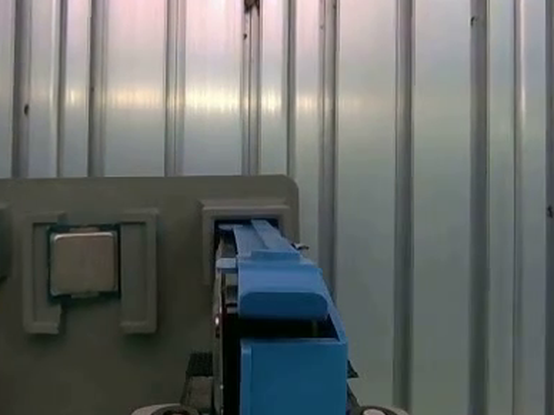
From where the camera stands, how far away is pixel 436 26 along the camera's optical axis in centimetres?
30.1

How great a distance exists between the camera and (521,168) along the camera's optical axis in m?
0.31

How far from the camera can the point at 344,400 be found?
0.12m

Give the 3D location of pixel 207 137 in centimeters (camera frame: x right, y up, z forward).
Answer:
(-3.6, 3.6, 29.1)

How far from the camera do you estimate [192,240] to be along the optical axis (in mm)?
284

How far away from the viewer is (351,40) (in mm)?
296

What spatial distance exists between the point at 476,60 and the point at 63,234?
0.23 m

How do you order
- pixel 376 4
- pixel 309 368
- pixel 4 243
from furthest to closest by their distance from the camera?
pixel 376 4 → pixel 4 243 → pixel 309 368

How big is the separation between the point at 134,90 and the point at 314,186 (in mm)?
106

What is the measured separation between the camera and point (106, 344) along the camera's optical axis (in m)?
0.28

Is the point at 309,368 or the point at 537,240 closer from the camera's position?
the point at 309,368

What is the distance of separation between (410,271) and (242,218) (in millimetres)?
102

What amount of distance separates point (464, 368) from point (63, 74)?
26.0 cm

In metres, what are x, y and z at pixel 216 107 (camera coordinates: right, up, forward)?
(-0.032, 0.052, 0.291)

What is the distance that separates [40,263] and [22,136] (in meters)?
0.07

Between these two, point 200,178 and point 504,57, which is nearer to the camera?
point 200,178

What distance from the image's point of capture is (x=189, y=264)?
11.20 inches

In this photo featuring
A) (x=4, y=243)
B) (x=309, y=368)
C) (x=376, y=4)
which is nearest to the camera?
(x=309, y=368)

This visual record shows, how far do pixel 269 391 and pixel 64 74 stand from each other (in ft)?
0.74

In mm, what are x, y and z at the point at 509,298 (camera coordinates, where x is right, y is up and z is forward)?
(121, -47, 312)

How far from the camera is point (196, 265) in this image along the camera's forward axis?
0.28 meters

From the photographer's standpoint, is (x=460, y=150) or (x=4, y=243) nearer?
(x=4, y=243)

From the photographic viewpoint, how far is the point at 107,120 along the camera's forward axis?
286 millimetres
